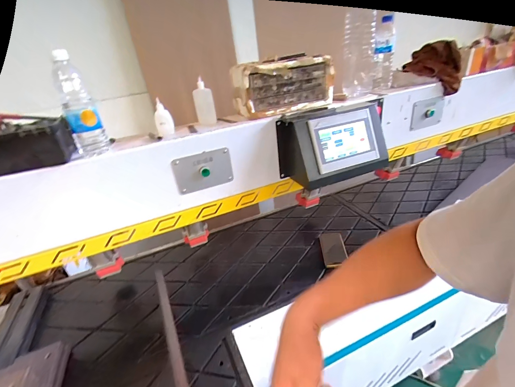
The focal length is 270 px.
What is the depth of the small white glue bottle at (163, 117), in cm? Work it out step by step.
Endpoints: (158, 97), (168, 137)
True span: about 10.7 cm
Apparent span = sqrt((168 - 158)^2 + (137 - 97)^2) = 41 px
Depth = focal length * true span / apparent span = 270 * 10.7 / 41 = 70.5 cm
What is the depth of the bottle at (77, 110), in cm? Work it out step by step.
Endpoints: (54, 49), (98, 154)
True span: about 24.7 cm
Apparent span = sqrt((98 - 54)^2 + (154 - 49)^2) = 114 px
Depth = focal length * true span / apparent span = 270 * 24.7 / 114 = 58.5 cm
